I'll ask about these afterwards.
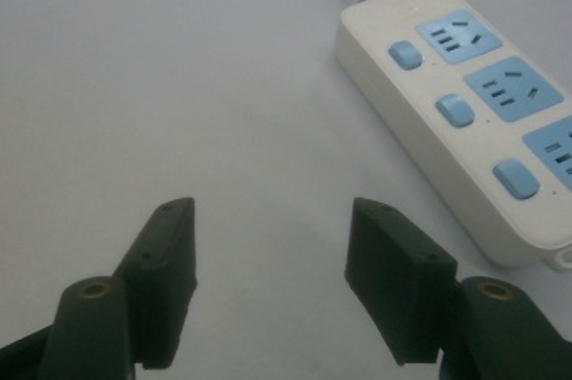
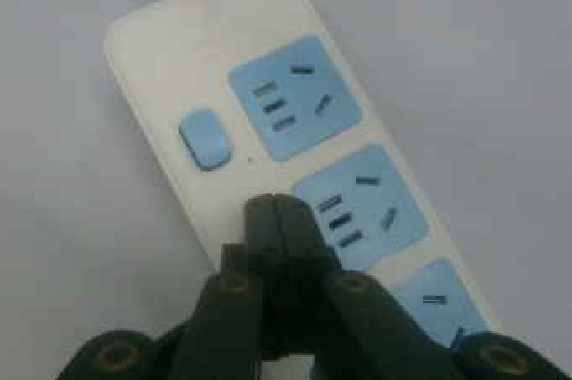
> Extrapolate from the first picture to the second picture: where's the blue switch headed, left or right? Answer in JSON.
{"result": "left"}
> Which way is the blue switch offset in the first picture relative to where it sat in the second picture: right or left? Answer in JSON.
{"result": "right"}
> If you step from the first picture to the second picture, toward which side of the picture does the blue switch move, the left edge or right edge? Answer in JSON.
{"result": "left edge"}
